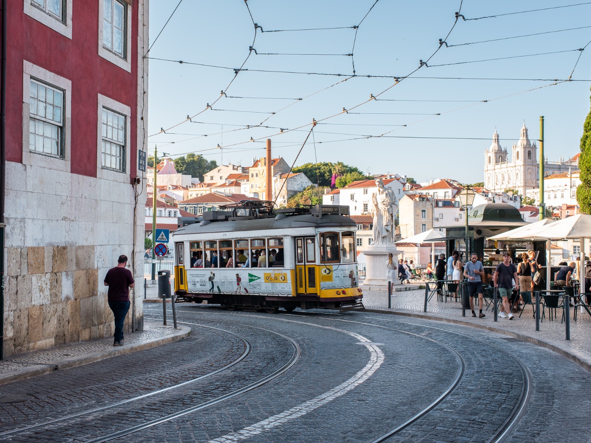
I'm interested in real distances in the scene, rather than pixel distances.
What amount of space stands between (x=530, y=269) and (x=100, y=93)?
11.8 m

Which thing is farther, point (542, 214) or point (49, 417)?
point (542, 214)

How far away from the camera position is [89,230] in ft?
43.4

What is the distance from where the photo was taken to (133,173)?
49.2 ft

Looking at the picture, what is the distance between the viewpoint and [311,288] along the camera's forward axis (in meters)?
19.4

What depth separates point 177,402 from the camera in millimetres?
7870

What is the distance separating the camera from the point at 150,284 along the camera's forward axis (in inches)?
1443

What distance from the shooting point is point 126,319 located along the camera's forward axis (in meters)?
14.3

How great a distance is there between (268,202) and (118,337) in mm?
11626

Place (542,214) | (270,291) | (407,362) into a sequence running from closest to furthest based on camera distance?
(407,362)
(270,291)
(542,214)

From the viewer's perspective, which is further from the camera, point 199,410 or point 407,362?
point 407,362

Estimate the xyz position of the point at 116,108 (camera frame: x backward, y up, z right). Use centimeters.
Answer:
(-1430, 235, -372)

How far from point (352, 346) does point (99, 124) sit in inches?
258

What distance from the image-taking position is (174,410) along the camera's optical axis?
7.42 meters

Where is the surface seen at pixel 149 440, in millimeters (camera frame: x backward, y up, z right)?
(-6210, -1968, -1311)

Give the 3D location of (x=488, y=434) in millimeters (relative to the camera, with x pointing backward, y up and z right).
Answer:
(-6461, -1977, 1795)

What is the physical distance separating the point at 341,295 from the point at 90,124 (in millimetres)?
8864

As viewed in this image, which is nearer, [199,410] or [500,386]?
[199,410]

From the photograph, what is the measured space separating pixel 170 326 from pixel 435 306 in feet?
30.0

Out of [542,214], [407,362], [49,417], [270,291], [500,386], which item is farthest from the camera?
[542,214]

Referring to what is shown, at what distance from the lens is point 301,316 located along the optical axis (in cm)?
1944

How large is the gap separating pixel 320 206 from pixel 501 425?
13.2 meters

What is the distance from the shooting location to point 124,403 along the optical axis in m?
7.81
